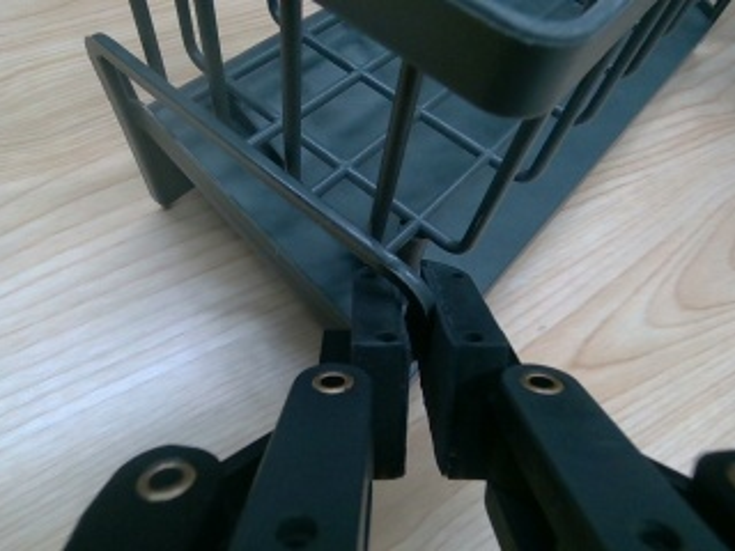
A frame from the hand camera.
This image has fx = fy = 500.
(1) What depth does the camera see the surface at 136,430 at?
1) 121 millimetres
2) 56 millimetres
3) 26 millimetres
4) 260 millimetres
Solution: 1) 121 millimetres
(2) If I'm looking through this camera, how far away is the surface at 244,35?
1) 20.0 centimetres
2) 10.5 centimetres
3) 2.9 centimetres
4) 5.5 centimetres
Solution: 1) 20.0 centimetres
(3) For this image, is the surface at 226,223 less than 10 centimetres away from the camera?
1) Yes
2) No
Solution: 2) No
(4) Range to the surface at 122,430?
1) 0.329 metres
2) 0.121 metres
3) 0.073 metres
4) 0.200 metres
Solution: 2) 0.121 metres
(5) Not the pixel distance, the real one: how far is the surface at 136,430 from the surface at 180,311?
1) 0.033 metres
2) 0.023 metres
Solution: 1) 0.033 metres
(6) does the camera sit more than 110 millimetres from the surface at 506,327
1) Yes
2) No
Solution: 1) Yes
